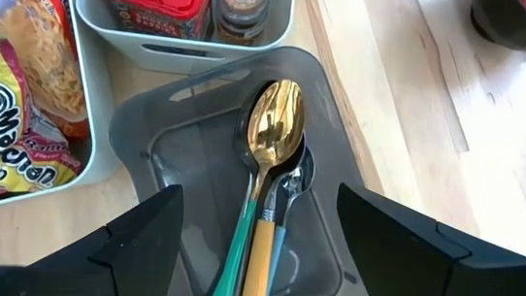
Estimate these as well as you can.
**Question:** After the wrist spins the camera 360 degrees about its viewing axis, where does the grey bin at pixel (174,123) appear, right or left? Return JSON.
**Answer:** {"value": "left"}

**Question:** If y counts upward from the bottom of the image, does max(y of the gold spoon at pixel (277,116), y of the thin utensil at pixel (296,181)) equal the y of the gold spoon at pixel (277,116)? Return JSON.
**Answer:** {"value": "yes"}

